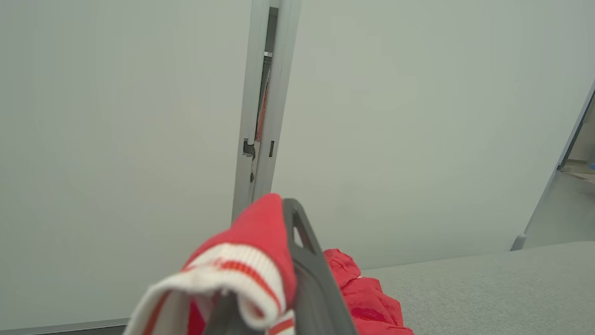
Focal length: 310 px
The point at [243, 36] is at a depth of 51.0 cm.
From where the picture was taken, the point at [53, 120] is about 43.6 cm away.
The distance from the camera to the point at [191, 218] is 58.3 cm.
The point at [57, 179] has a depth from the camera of 46.4 cm.
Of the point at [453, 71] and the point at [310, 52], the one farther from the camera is the point at [453, 71].
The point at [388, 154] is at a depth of 69.9 cm.
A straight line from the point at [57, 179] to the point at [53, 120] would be 9.9 cm long.
